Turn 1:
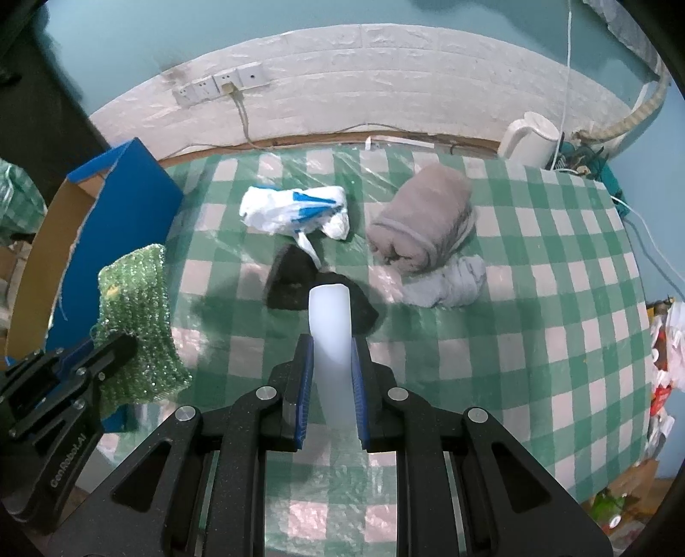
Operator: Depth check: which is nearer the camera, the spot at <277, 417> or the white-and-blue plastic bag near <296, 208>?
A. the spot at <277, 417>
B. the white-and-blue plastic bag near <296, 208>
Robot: A. the spot at <277, 417>
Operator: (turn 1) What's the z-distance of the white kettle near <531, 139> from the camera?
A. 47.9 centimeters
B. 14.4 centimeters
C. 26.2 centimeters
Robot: A. 47.9 centimeters
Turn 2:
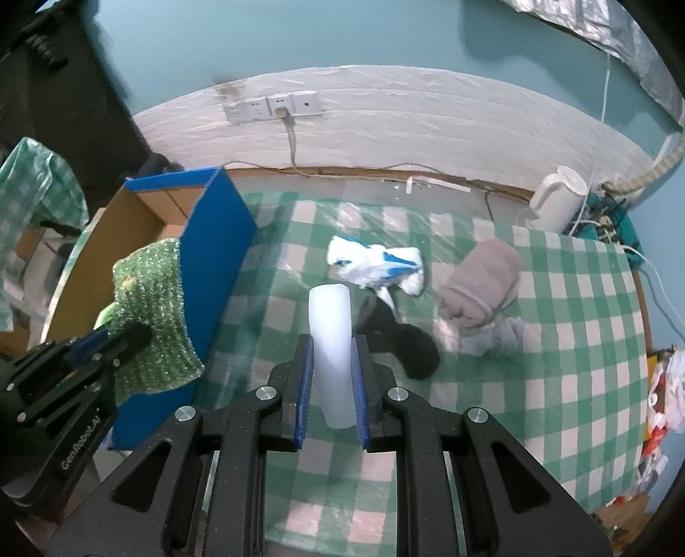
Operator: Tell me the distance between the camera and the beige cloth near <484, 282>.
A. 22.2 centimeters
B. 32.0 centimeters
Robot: A. 22.2 centimeters
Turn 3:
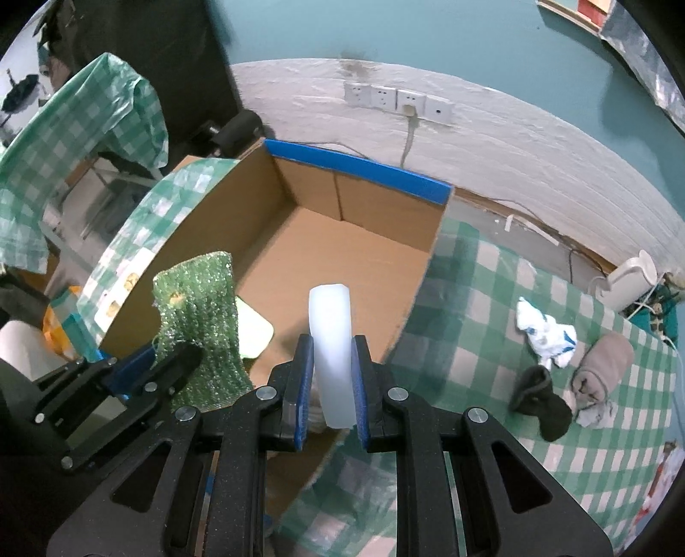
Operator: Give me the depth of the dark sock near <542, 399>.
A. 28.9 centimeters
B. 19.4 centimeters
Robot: B. 19.4 centimeters
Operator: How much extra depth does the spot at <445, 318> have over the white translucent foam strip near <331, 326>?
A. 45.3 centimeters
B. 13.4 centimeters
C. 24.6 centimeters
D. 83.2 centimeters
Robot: B. 13.4 centimeters
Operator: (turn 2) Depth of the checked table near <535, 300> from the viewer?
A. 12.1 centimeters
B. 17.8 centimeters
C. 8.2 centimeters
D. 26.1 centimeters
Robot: D. 26.1 centimeters
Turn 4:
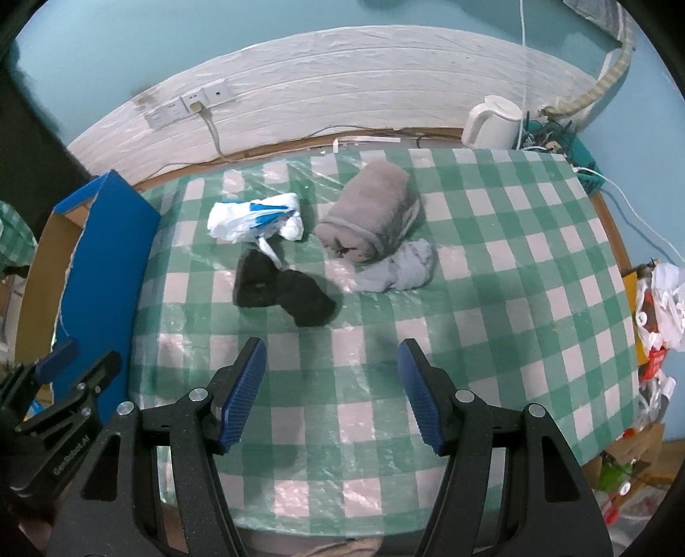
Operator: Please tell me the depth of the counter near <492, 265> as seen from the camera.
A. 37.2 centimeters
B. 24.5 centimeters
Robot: B. 24.5 centimeters
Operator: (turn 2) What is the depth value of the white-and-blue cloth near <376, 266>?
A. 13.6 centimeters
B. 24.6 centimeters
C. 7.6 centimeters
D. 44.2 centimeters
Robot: B. 24.6 centimeters
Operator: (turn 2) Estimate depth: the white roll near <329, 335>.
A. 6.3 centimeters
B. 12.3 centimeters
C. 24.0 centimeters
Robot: B. 12.3 centimeters
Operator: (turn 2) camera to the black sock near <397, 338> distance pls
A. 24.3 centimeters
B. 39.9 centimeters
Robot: A. 24.3 centimeters
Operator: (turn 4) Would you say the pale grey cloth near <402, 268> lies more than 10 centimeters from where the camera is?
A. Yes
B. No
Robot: A. Yes
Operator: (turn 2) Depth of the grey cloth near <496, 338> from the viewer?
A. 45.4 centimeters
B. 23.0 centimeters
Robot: B. 23.0 centimeters
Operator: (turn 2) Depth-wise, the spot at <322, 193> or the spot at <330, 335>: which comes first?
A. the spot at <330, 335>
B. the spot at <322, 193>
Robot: A. the spot at <330, 335>
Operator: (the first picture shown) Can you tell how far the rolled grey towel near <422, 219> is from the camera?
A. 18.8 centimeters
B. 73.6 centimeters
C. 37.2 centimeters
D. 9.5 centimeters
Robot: A. 18.8 centimeters
